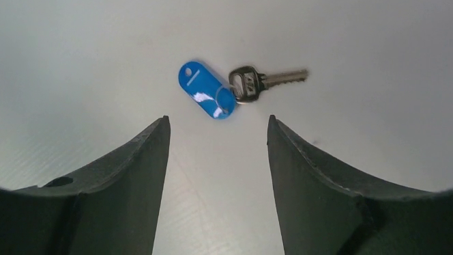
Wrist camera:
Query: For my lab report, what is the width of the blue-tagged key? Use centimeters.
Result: I'd say 2.2cm.
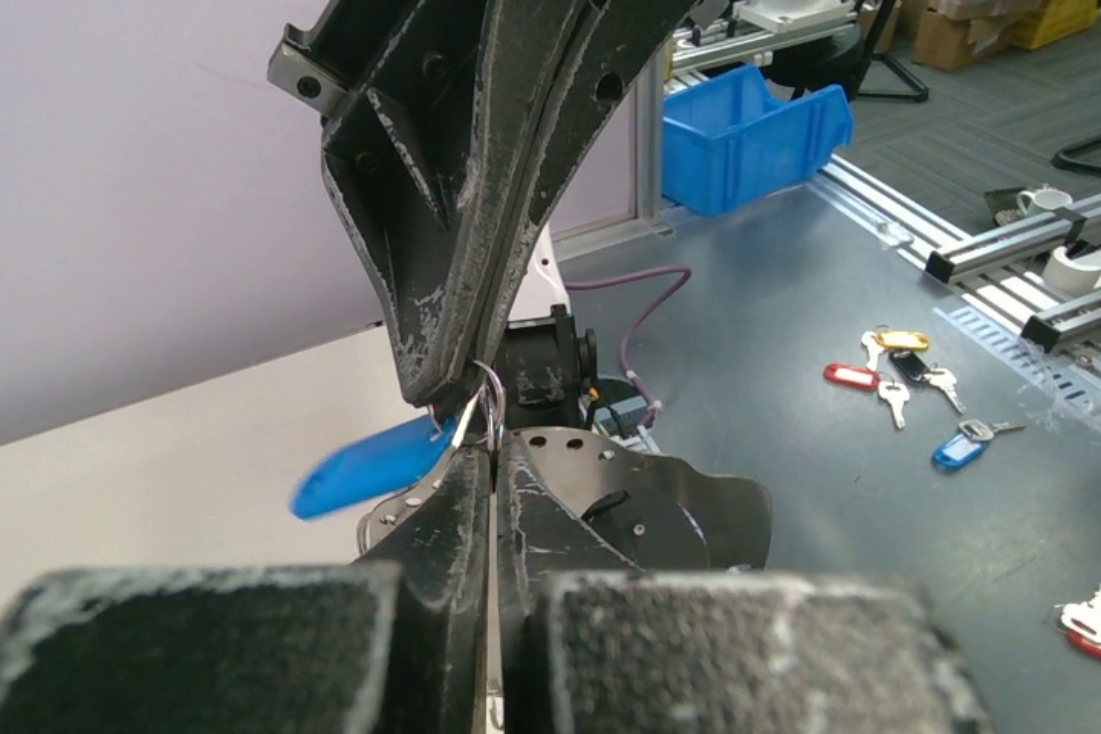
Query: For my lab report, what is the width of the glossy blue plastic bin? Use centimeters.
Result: I'd say 23.2cm.
